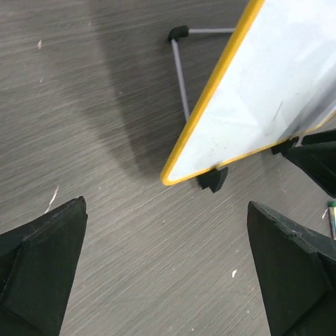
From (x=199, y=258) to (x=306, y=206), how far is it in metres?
0.23

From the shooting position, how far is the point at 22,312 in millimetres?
87

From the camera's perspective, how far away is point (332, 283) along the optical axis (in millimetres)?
70

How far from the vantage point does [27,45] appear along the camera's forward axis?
0.23 meters

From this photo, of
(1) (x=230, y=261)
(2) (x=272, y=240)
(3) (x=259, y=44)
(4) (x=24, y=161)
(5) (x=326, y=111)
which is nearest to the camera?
(2) (x=272, y=240)

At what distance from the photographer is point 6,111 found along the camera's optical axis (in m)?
0.22

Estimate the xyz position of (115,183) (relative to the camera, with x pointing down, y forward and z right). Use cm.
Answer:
(1.4, 27.6, -4.8)

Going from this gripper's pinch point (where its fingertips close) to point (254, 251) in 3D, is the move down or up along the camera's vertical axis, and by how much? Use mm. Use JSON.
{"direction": "down", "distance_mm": 19}

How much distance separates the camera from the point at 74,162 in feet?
0.83

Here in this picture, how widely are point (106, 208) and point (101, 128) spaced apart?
72 millimetres

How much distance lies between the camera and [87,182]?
0.854 ft

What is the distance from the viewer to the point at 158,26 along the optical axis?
0.30 meters

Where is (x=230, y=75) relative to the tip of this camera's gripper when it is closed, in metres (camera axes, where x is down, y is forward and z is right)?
(-0.077, 0.042, 0.041)

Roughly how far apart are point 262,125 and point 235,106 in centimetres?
8.0

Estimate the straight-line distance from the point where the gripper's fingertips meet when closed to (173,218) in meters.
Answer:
0.17

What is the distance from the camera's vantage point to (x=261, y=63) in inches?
7.92

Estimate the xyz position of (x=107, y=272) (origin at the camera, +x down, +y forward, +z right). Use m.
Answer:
(0.094, 0.271, -0.054)

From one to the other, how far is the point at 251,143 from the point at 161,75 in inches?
4.63

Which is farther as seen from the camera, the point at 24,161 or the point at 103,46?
the point at 103,46

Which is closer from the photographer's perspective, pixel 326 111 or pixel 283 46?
pixel 283 46

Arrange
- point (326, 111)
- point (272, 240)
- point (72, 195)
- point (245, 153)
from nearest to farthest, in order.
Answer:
point (272, 240) < point (72, 195) < point (245, 153) < point (326, 111)

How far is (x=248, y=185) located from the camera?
386 millimetres

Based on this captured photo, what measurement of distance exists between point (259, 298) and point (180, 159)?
0.857 feet

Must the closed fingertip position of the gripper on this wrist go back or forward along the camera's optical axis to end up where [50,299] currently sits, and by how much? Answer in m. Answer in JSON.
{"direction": "back", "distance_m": 0.044}

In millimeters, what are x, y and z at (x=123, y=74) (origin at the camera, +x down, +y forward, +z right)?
(-86, 280, -41)

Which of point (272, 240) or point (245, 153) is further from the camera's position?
point (245, 153)

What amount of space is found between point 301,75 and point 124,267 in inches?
9.13
